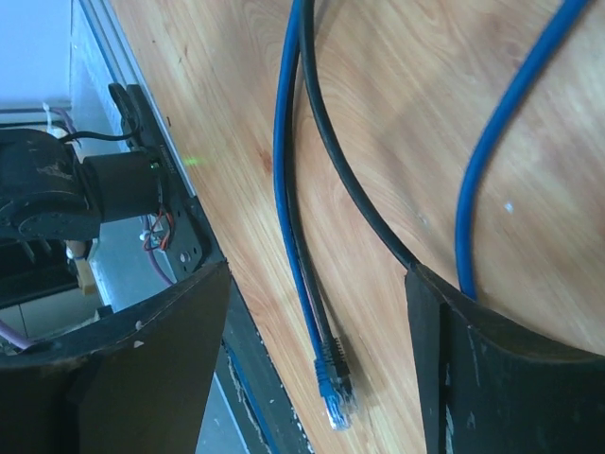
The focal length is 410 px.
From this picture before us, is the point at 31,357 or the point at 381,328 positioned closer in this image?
the point at 31,357

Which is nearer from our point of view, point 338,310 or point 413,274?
point 413,274

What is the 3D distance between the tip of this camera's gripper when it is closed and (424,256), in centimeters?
6.4

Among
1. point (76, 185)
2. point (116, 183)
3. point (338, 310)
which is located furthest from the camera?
point (116, 183)

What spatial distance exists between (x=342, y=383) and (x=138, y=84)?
0.356 m

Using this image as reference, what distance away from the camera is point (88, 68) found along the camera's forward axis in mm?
539

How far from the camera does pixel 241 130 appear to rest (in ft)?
0.939

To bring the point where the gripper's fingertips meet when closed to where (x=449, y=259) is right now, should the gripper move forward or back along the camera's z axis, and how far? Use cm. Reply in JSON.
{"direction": "forward", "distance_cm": 2.5}

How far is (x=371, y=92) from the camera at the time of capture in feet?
0.619

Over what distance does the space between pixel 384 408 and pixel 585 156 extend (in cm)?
17.2

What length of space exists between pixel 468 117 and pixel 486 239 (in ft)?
0.160

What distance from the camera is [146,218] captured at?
1.485 ft

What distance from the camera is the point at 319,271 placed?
0.252 meters

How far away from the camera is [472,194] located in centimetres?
15.6

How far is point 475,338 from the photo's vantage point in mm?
76

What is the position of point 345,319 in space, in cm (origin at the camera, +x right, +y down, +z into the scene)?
(2.6, 5.5, 24.1)

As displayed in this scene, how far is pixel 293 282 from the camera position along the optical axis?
278mm

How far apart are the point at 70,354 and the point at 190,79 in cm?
30.1

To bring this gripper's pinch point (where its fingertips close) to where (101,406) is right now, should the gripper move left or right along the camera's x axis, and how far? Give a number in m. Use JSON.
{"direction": "left", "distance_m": 0.038}

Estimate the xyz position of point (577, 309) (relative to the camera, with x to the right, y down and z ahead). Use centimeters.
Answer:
(9.7, 2.9, 13.6)

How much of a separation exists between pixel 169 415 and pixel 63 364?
4.4 centimetres

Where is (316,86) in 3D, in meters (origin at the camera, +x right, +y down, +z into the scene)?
(0.007, -0.068, 0.195)

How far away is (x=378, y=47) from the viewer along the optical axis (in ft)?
0.587

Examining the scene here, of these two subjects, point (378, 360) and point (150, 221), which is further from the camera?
point (150, 221)

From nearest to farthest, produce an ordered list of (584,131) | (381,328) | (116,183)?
(584,131) → (381,328) → (116,183)

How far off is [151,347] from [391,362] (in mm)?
159

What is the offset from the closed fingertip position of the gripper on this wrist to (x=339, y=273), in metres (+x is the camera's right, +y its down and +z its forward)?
(0.018, 0.010, 0.087)
